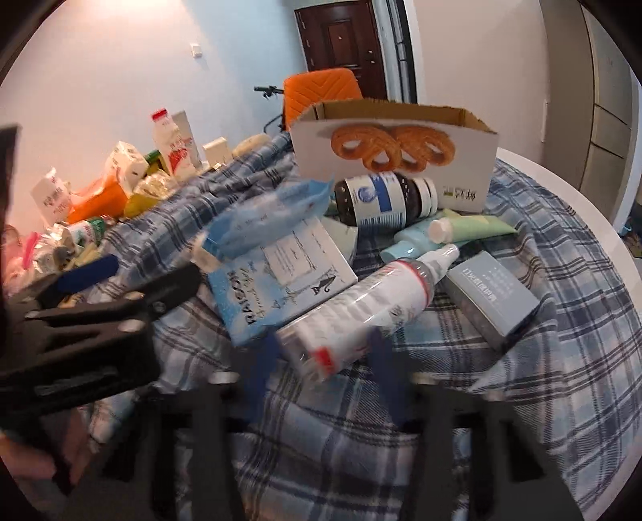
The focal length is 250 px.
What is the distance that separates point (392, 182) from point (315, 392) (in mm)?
167

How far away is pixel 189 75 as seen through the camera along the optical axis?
0.897m

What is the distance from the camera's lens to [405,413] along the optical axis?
6.3 centimetres

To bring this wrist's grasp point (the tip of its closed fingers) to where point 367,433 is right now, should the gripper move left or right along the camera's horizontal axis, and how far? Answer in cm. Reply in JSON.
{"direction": "right", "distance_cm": 2.5}

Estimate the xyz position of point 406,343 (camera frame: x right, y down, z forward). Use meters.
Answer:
(0.053, 0.047, 0.140)

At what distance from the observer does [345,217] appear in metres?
0.200

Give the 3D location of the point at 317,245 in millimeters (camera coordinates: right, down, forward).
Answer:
(-2, -14, 157)

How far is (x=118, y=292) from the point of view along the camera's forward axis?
20.8 cm

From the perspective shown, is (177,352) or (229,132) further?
(229,132)

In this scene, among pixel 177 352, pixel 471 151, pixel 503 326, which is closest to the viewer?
pixel 503 326

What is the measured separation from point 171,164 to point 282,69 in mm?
2563

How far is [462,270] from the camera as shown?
0.153 m

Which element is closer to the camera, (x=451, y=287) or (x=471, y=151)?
(x=451, y=287)

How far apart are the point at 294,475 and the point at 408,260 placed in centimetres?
14.3

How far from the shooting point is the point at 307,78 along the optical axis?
36.22 inches

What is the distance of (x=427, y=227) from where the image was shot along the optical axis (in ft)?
0.618

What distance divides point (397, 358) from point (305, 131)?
216 mm

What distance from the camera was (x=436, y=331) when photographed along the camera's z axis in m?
0.145

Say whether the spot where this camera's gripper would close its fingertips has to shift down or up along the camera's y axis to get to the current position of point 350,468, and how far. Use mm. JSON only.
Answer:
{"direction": "down", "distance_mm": 54}

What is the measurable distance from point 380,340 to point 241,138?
5.893 feet

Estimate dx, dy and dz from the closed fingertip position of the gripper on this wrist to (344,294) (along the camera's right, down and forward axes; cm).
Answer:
(1.2, -2.2, 0.7)

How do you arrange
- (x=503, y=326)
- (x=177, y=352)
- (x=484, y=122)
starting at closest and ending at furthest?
(x=503, y=326), (x=177, y=352), (x=484, y=122)

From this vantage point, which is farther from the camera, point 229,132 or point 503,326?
point 229,132

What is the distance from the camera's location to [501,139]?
1.167 metres

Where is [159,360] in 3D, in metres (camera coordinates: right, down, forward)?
(-0.050, 0.029, 0.061)

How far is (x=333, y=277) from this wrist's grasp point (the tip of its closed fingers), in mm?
37

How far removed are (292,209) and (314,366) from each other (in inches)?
3.79
